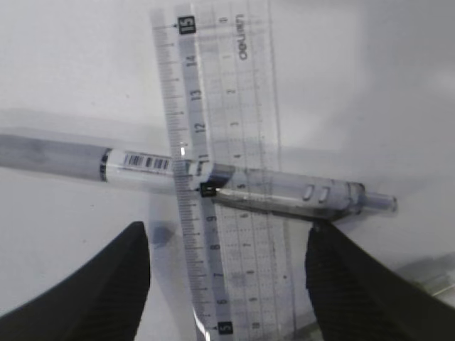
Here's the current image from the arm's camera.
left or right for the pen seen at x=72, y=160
left

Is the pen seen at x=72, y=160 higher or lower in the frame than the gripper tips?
higher

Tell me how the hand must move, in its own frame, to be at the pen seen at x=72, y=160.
left 50 mm, up 25 mm, forward 5 mm

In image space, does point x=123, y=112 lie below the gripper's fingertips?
no

